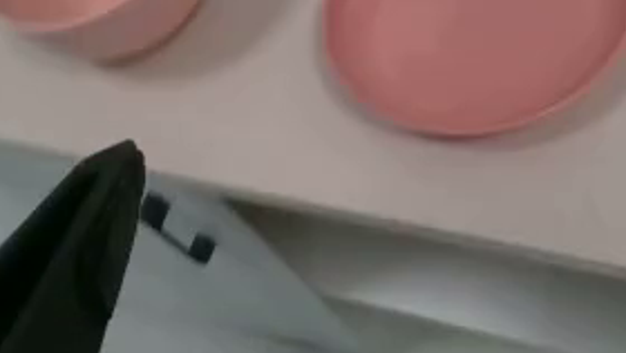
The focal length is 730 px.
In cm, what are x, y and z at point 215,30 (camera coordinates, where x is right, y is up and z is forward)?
(-5.9, 9.0, 45.5)

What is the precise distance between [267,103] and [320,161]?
53mm

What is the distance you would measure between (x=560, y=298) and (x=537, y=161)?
14.47 inches

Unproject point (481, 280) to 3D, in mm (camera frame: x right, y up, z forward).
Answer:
(165, -102, 707)

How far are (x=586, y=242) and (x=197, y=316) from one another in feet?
3.154

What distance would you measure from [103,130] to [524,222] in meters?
0.253

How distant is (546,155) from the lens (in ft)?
1.152

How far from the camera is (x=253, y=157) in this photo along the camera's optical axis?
0.405 metres

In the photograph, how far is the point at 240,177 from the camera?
1.316 feet

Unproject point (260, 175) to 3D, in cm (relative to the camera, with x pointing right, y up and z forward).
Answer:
(-2.8, 0.1, 39.8)

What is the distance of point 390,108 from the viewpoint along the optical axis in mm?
388

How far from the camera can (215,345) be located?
122.1 cm

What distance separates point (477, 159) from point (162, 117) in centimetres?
18.8

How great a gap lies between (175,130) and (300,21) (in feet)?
0.321

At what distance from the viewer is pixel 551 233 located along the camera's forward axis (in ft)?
1.092

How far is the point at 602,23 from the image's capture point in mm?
365

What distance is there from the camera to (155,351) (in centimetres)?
125.6

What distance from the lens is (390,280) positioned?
2.423 feet
